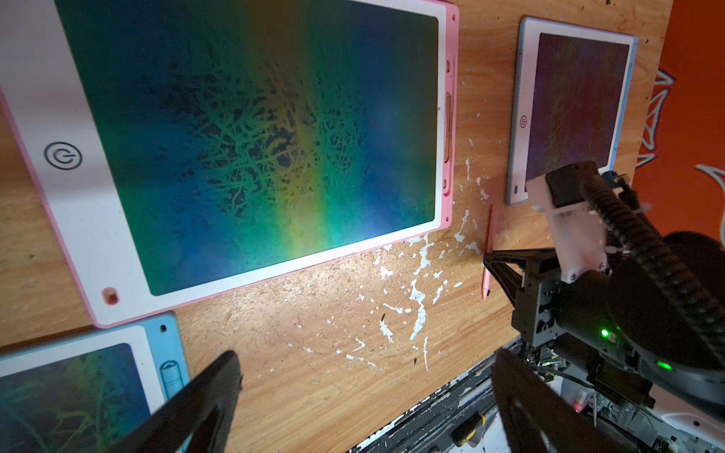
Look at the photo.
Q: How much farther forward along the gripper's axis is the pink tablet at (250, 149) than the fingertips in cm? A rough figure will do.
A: About 11 cm.
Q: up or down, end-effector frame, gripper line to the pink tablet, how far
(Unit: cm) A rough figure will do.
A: Up: 5 cm.
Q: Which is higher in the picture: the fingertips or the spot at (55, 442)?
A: The fingertips.
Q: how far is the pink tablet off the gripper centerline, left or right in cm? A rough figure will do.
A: Left: 8 cm.
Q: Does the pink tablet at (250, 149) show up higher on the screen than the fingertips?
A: Yes.
